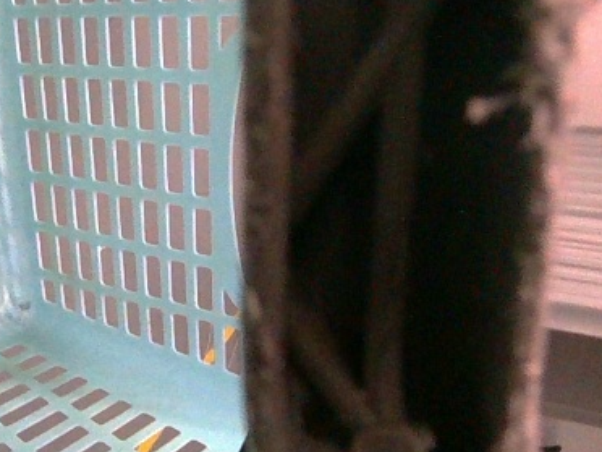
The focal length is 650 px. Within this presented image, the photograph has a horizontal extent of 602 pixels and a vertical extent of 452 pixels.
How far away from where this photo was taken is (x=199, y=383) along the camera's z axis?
0.299m

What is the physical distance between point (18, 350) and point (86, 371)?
0.147 feet

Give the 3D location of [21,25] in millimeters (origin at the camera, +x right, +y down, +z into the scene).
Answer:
(-129, -93, 291)

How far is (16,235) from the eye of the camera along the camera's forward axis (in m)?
0.328

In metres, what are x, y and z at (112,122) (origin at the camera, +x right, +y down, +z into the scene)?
(-0.084, -0.046, 0.283)

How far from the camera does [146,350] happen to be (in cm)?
31.5

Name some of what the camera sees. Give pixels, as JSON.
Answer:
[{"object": "blurred brown-and-dark strip", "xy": [390, 162]}]

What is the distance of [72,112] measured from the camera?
29.3cm

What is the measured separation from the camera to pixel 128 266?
1.001ft

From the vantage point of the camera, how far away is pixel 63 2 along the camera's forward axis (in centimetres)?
27.7

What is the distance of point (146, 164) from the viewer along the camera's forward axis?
0.281m

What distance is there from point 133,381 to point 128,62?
5.79 inches

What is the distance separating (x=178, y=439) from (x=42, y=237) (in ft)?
0.426

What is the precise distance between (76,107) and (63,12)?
0.042 metres

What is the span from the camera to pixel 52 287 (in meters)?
0.335
